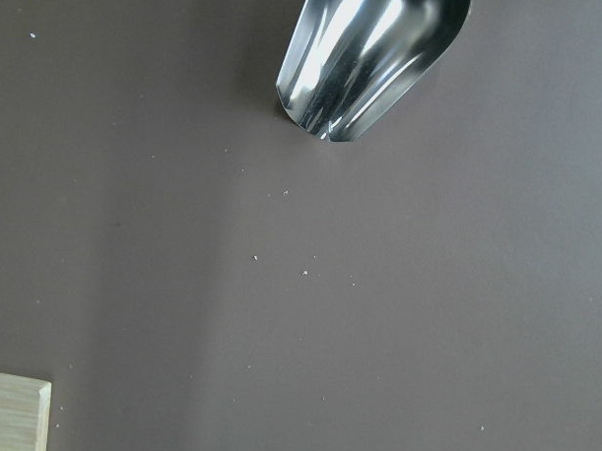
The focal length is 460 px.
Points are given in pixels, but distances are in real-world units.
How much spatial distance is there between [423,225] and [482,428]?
17.4 centimetres

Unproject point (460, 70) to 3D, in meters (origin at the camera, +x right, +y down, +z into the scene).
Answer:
(0.114, -0.111, 0.326)

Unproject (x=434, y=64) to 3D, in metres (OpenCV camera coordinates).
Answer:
(0.086, -0.105, 0.296)

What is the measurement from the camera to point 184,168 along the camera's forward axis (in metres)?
0.335

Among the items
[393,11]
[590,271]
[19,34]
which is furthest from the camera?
[590,271]

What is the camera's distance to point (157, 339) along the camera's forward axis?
0.354 metres

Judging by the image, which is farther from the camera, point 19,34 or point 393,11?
point 19,34

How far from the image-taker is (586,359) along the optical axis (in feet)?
1.174

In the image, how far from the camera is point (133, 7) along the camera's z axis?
1.048ft

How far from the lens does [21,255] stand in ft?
1.128

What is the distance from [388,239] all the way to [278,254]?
8.4 cm

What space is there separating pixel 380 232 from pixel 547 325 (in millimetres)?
149

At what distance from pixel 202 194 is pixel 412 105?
0.546 ft

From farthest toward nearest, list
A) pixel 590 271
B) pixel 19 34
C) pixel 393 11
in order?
pixel 590 271 → pixel 19 34 → pixel 393 11

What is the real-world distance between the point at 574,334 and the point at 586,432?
0.085m

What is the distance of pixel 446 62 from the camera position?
12.82 inches

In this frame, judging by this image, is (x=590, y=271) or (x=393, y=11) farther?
(x=590, y=271)

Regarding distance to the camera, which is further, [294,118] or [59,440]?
[59,440]

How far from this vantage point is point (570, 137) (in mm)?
333

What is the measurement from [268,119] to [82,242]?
16.8cm

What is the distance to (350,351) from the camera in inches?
14.01

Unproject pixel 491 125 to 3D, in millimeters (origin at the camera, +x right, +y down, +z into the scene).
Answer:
(138, -73, 332)

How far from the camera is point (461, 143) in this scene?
0.334 metres
